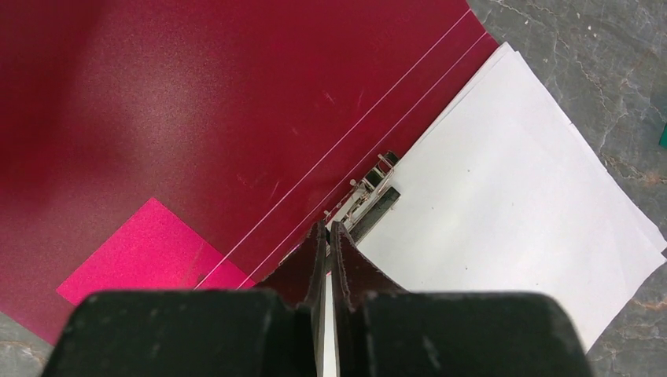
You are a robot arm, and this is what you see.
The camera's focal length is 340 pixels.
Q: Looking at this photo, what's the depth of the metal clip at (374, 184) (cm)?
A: 21.3
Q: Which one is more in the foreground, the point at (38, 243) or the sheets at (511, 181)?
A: point at (38, 243)
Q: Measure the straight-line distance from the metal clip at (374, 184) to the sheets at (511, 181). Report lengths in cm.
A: 9.9
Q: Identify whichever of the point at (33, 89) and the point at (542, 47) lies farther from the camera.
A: point at (542, 47)
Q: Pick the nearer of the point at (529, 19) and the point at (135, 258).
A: point at (135, 258)
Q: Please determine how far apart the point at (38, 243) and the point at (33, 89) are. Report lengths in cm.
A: 7.9
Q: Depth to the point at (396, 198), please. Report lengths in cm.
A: 21.5
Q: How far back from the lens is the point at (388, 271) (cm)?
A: 22.4
